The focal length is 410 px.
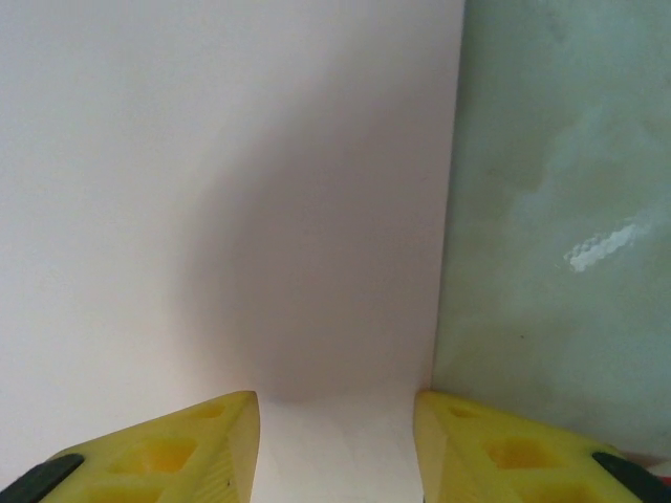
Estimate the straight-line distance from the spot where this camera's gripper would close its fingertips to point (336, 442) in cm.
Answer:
1.4

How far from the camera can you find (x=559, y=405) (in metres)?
0.085

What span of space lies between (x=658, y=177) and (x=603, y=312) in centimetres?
2.5

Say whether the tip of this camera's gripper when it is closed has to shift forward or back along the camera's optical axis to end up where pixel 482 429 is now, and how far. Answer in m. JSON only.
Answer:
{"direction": "back", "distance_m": 0.022}

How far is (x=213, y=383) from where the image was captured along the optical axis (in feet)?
0.328

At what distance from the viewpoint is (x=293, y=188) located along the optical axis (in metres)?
0.073

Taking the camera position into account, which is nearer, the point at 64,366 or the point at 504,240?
the point at 504,240

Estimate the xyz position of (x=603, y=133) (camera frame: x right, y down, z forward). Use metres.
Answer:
(0.040, -0.018, 0.061)

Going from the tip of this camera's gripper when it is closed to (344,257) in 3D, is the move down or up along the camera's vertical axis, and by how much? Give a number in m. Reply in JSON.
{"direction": "up", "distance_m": 0.035}

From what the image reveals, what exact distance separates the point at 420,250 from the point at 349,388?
3.8 centimetres

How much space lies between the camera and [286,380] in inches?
3.75

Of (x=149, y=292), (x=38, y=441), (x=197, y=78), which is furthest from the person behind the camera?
(x=38, y=441)

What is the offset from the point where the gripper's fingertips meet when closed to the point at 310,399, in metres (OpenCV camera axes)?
(-0.006, -0.002, 0.003)

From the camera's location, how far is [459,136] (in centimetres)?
6.5

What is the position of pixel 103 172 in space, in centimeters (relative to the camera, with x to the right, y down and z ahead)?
(-4.4, -1.6, 7.8)

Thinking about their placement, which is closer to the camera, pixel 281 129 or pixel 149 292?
pixel 281 129

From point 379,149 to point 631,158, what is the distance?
38mm

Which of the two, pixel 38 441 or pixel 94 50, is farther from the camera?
pixel 38 441

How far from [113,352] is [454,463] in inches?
3.24

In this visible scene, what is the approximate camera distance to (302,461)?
0.108 meters

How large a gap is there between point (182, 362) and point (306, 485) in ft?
0.161

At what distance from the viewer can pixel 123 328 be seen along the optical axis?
9.7 centimetres

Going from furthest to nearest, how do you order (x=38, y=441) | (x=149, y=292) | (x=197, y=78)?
(x=38, y=441) > (x=149, y=292) > (x=197, y=78)

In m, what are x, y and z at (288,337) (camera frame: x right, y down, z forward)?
(-0.010, 0.018, 0.089)

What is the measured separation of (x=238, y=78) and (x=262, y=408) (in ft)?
0.245

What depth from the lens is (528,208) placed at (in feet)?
0.223

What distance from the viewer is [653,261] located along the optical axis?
68 millimetres
